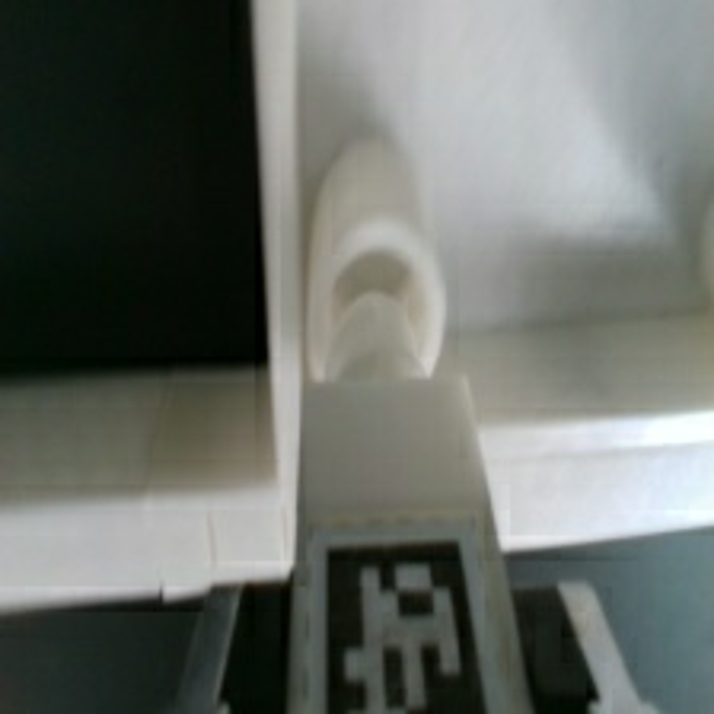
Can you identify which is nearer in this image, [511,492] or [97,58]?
[97,58]

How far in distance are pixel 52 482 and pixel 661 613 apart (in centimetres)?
23.5

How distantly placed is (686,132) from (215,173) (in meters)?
0.135

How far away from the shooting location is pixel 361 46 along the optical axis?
13.0 cm

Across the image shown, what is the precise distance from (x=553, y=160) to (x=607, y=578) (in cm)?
11.5

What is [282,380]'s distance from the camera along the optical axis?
4.60 inches

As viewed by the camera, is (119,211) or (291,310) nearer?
(291,310)

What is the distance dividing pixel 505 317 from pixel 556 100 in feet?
0.131

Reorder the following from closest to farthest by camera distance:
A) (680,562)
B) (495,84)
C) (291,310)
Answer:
(291,310)
(495,84)
(680,562)

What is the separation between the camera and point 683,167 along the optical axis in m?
0.149

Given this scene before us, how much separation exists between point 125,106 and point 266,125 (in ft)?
0.129

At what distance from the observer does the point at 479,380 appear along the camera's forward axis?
0.502 ft

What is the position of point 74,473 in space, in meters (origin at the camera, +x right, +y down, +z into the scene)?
(-0.081, 0.019, 0.142)

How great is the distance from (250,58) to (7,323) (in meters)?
0.086

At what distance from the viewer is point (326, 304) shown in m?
0.116

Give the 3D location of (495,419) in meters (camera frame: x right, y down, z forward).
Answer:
(0.038, 0.011, 0.144)

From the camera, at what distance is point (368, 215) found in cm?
11.3

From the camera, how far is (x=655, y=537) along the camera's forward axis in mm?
205

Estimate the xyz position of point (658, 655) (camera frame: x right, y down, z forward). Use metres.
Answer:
(0.135, 0.078, 0.230)

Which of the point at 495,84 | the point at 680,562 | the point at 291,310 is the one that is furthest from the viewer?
the point at 680,562

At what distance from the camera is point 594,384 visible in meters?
0.151

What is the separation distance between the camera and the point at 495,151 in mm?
143

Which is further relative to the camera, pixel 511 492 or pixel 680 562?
pixel 680 562
